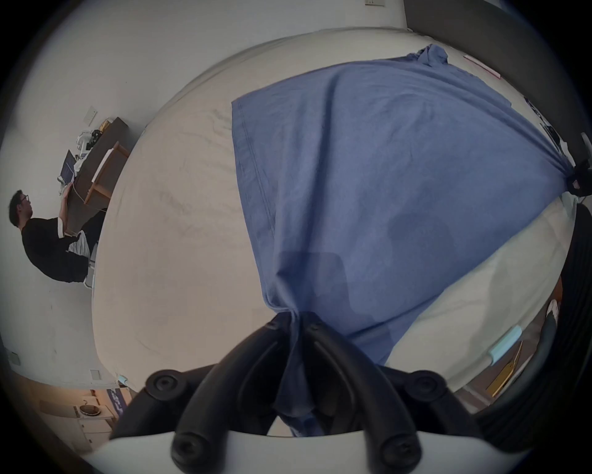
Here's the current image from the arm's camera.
In the real scene, point <437, 255> and point <348, 211> are separated by 92 mm, point to point.
Of point <430, 202> and point <207, 288>, the one nearer the lens is point <430, 202>.
Point <395, 107> lies at roughly 182 mm from the camera.
